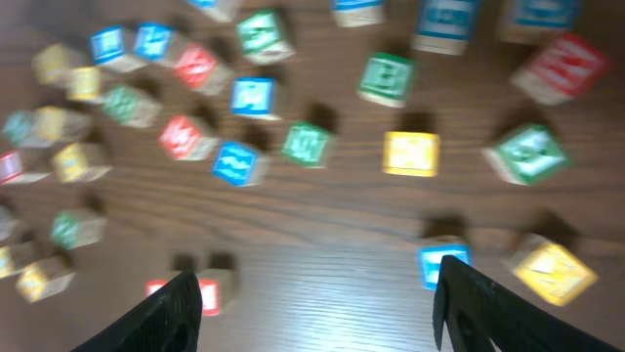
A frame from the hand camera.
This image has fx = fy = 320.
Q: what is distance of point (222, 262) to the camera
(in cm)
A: About 30.4 cm from the camera.
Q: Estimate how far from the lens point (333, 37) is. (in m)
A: It's 0.269 m away.
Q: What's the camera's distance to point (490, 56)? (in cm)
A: Its depth is about 23.6 cm.
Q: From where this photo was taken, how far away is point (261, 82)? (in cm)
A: Somewhere near 25.5 cm.
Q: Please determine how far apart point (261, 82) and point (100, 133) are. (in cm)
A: Close to 21.0 cm.
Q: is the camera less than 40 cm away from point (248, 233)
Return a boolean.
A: true
